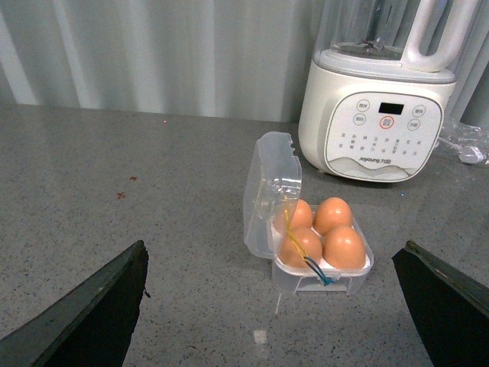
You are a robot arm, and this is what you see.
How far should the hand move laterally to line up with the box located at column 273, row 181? 0.015 meters right
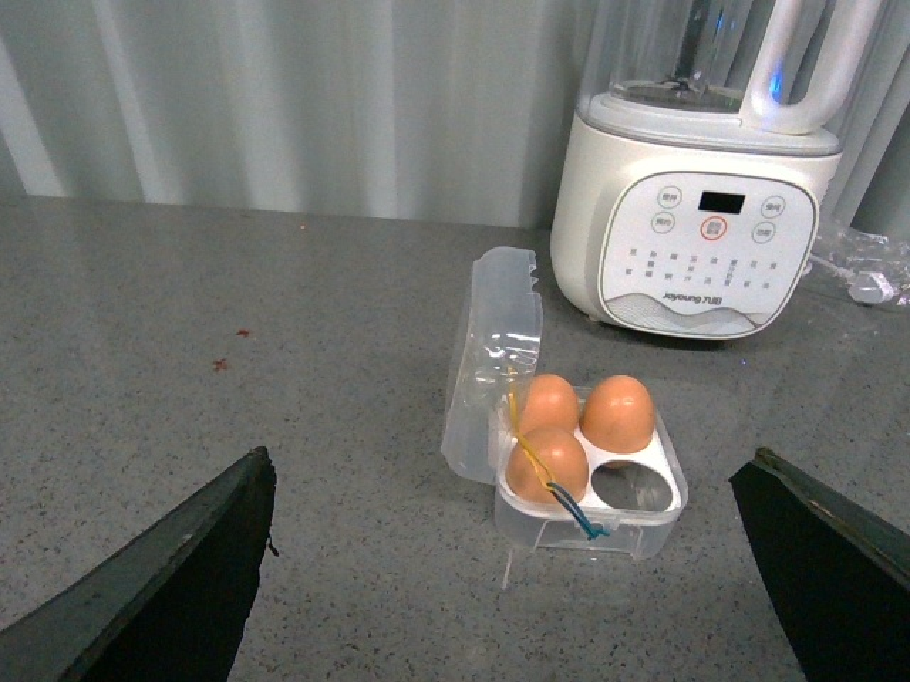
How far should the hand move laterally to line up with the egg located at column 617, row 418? 0.082 meters right
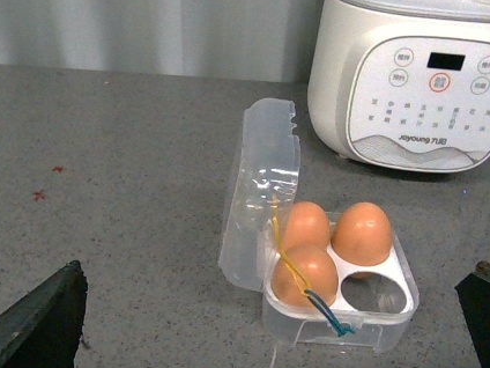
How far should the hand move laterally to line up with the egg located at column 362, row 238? 0.082 meters right
